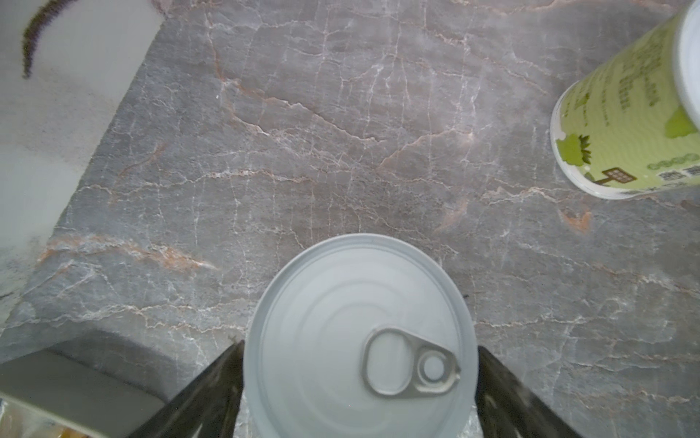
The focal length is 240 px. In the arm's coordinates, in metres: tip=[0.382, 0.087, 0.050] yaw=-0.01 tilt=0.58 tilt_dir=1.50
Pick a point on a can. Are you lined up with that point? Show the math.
Can: pixel (322, 296)
Where the gripper would land: (355, 357)
Error right in the picture ≈ -0.012 m
Error up in the picture ≈ 0.024 m
Picture right, in the arm's axes = (cos(yaw), sin(yaw)) = (cos(-0.01), sin(-0.01)) = (1.000, -0.010)
Picture up, in the arm's axes = (-sin(yaw), cos(yaw)) = (0.010, 1.000)
Move = error right · picture right + error up · picture up = -0.012 · (1.000, -0.010) + 0.024 · (0.010, 1.000) = (-0.012, 0.024) m
New position = tip + move = (0.382, 0.087) + (-0.012, 0.024) = (0.370, 0.111) m
Distance to move = √((-0.012)² + 0.024²) = 0.027 m
Lined up (within 0.02 m)? 0.027 ≥ 0.02, so no
